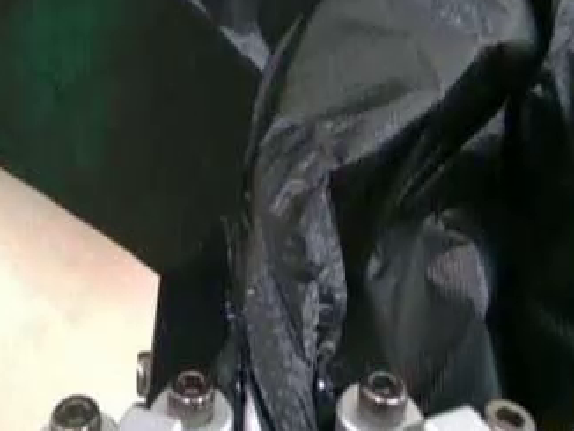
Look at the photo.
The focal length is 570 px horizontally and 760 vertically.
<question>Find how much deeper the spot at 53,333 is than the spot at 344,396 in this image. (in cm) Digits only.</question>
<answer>31.3</answer>
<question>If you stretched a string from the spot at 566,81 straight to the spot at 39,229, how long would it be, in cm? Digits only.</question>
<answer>30.3</answer>
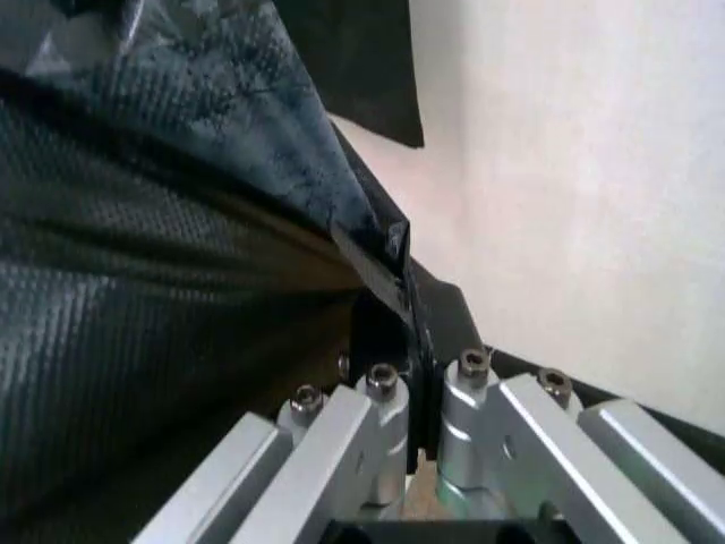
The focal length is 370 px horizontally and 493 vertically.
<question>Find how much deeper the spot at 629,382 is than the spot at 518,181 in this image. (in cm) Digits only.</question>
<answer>7.9</answer>
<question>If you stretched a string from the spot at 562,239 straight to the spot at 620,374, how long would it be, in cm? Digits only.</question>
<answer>17.7</answer>
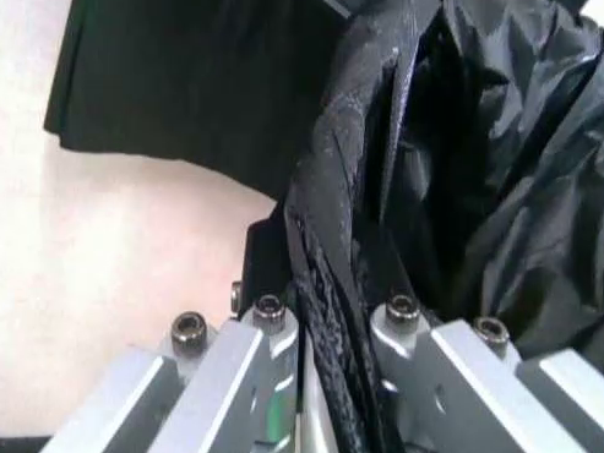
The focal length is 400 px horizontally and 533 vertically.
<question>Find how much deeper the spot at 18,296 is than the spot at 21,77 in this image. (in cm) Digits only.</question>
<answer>7.7</answer>
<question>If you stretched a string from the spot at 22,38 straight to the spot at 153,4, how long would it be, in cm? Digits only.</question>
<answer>9.2</answer>
